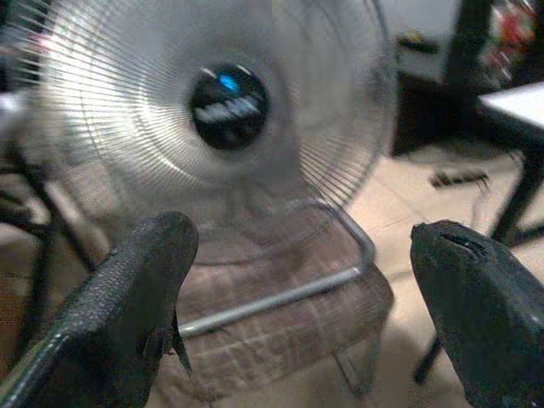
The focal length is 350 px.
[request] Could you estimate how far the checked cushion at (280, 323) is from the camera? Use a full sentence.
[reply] The photo places the checked cushion at (280, 323) at a depth of 52.8 cm.
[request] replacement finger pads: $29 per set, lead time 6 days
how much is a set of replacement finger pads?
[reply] $29 per set
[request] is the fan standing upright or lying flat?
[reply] The fan is upright, with its round grille facing the camera.
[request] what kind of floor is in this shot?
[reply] It's a light beige floor that looks tiled.
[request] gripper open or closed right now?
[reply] The gripper is open, with a wide gap between its two dark fingers.
